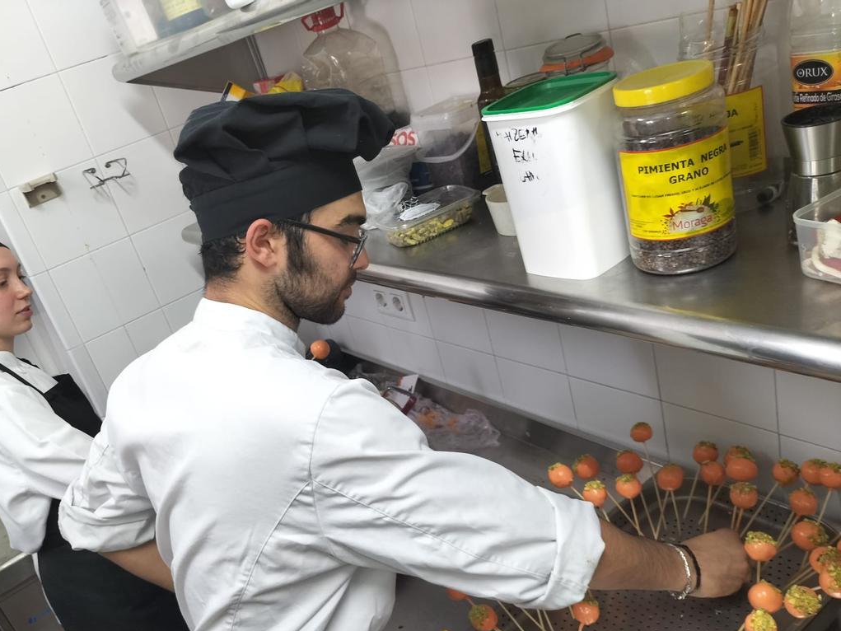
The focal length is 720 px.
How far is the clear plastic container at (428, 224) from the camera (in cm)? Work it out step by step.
Endpoints: (386, 238), (480, 191)
True size ≈ 19.0 cm
Size in the image = √((480 - 386)² + (238 - 191)²) = 105 px
Distance = focal length × true size / size in the image = 720 × 19.0 / 105 = 130.3 cm
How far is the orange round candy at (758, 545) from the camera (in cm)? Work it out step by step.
Endpoints: (744, 546), (777, 546)
True size ≈ 4.3 cm
Size in the image = 777 - 744 = 33 px
Distance = focal length × true size / size in the image = 720 × 4.3 / 33 = 93.8 cm
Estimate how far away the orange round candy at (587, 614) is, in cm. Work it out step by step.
Endpoints: (571, 613), (600, 613)
True size ≈ 3.9 cm
Size in the image = 600 - 571 = 29 px
Distance = focal length × true size / size in the image = 720 × 3.9 / 29 = 96.8 cm
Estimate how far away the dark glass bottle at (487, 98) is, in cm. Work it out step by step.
Endpoints: (485, 38), (495, 183)
True size ≈ 23.8 cm
Size in the image = √((495 - 485)² + (183 - 38)²) = 145 px
Distance = focal length × true size / size in the image = 720 × 23.8 / 145 = 118.2 cm
